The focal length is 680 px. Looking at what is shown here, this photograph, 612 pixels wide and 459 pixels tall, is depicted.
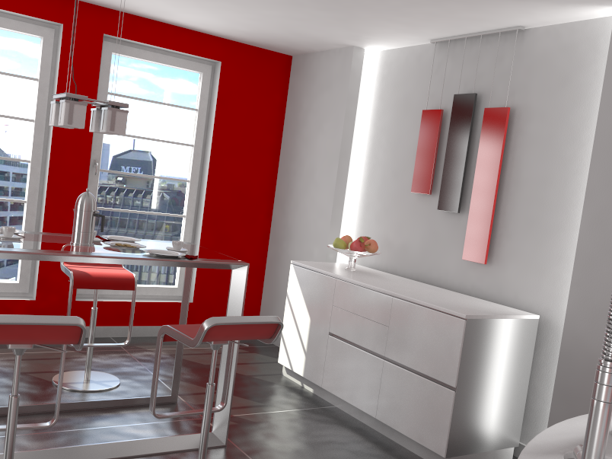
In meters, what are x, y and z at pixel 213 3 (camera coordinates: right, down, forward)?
(-0.63, -1.55, 4.69)

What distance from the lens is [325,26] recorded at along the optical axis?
489cm

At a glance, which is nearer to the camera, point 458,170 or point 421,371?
point 421,371

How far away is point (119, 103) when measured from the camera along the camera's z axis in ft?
11.0

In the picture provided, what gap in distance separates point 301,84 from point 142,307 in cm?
238

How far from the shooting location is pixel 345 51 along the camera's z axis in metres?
5.48

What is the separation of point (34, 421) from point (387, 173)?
3015mm

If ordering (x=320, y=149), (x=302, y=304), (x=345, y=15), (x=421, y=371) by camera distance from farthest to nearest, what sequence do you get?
(x=320, y=149)
(x=302, y=304)
(x=345, y=15)
(x=421, y=371)

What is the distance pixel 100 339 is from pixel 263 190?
1924mm

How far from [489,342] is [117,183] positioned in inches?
133

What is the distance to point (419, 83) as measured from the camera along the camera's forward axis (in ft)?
16.5

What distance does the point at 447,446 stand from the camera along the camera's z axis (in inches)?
142

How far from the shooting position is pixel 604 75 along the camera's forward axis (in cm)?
373

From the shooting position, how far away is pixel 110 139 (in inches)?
218

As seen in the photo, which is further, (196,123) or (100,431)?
(196,123)

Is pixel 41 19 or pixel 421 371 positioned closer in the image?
pixel 421 371

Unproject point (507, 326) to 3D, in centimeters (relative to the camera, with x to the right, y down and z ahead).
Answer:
(113, 54, 374)

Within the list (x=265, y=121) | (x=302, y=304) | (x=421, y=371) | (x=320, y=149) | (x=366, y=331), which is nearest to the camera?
(x=421, y=371)

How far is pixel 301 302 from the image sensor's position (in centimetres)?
490

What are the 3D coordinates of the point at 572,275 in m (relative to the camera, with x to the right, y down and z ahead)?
(1.42, 0.25, 3.56)

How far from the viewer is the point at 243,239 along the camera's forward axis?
242 inches

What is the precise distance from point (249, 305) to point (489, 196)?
277 cm

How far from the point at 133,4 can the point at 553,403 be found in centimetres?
397
